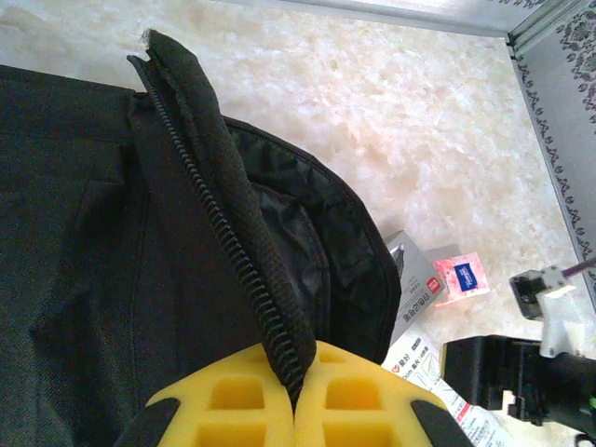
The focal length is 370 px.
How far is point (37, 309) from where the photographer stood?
28.2 centimetres

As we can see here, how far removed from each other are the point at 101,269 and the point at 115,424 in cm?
12.4

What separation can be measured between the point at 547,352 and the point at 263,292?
1.076 feet

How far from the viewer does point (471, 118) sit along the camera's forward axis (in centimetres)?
57.7

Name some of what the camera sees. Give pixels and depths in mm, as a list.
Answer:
- student bag [102,279]: 312 mm

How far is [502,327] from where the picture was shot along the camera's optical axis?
49.3 centimetres

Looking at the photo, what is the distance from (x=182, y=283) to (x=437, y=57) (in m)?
0.53

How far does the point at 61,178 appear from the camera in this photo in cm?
31.6

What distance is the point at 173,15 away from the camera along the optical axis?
44.3 centimetres

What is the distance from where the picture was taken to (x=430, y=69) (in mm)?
573

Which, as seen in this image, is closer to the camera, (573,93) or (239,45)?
(239,45)

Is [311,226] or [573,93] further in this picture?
[573,93]

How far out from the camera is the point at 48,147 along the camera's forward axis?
319 mm

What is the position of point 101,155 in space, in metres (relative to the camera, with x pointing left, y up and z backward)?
(0.173, 0.064, -0.330)

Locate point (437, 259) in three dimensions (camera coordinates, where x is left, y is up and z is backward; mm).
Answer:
(-192, -43, -484)

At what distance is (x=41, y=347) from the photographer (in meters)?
0.28

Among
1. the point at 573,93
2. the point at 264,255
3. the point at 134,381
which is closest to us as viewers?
the point at 264,255

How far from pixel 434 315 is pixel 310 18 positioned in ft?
1.44
